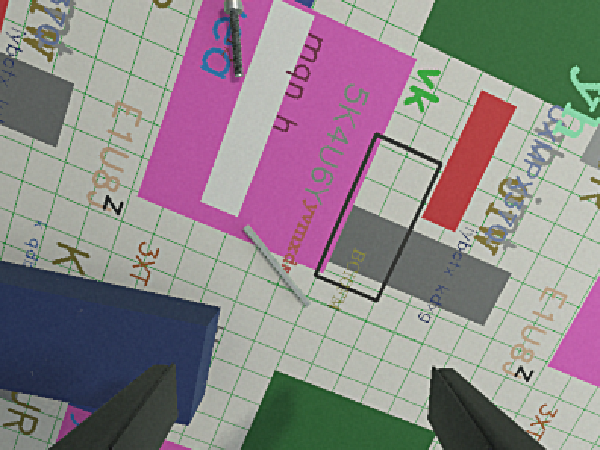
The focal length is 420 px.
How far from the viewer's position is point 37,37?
0.635 ft

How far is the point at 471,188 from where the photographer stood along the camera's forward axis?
7.64 inches

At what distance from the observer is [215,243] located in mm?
200

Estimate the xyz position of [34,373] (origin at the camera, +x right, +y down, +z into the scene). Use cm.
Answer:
(-11.3, 6.4, 17.8)

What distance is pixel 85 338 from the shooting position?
0.176 m

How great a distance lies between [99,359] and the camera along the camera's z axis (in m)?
0.177

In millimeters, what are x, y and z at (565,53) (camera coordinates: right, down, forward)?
(115, -72, 188)

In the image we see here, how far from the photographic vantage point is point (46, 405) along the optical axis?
21.0cm

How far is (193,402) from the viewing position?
0.178 metres

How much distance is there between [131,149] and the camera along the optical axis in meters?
0.197

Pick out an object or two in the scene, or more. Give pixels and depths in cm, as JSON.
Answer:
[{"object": "block", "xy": [55, 332], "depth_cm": 17.6}, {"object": "bolt", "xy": [234, 12], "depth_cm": 18.5}]
